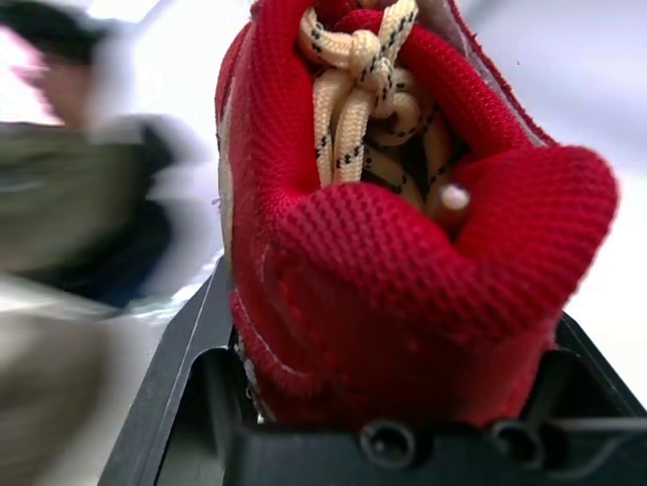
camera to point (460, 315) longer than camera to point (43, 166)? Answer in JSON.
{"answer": false}
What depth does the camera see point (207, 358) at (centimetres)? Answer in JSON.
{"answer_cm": 6.7}
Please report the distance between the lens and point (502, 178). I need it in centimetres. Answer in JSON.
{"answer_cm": 5.7}
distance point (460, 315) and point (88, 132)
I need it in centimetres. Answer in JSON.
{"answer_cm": 102.6}
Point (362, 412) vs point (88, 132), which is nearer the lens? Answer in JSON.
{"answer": "point (362, 412)"}
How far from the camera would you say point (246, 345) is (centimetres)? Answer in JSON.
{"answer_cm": 6.3}
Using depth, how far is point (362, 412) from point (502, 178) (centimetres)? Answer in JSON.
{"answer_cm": 4.0}
